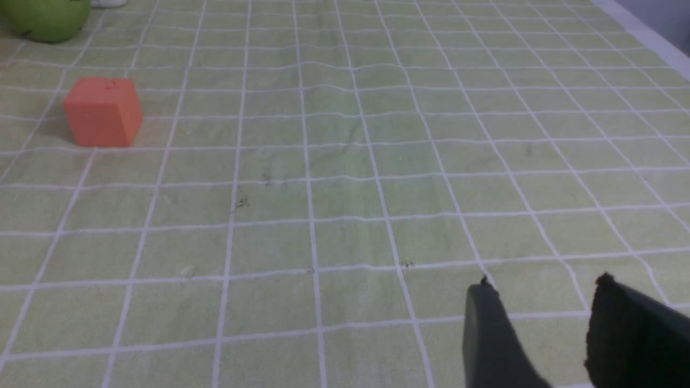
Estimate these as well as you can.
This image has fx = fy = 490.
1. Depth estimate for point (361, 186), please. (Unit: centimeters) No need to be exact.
34 centimeters.
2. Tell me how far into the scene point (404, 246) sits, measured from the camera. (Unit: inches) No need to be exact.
12 inches.
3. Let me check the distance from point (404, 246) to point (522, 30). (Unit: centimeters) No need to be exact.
37 centimeters.
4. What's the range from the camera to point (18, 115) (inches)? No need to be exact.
15 inches.
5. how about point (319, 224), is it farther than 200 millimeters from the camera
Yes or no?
Yes.
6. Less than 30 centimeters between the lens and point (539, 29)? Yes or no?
No.
